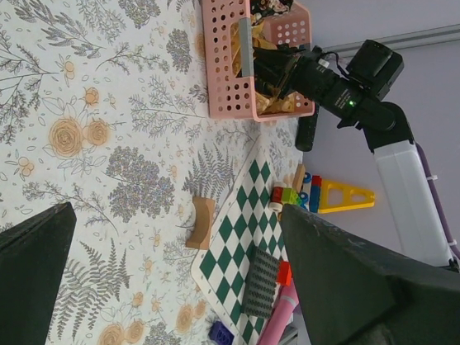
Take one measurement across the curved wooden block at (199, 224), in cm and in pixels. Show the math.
True size ≈ 7.5 cm
Edges: (196, 248), (204, 198)
Apparent size = √((204 - 196)² + (248 - 198)²) = 51 px
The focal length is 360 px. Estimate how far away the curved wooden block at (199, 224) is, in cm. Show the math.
Depth = focal length × true size / apparent size = 360 × 7.5 / 51 = 52.9 cm
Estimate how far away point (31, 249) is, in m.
0.107
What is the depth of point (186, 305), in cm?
52.4
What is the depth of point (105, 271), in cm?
39.8
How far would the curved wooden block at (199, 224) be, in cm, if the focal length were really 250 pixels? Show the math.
Depth = focal length × true size / apparent size = 250 × 7.5 / 51 = 36.8 cm
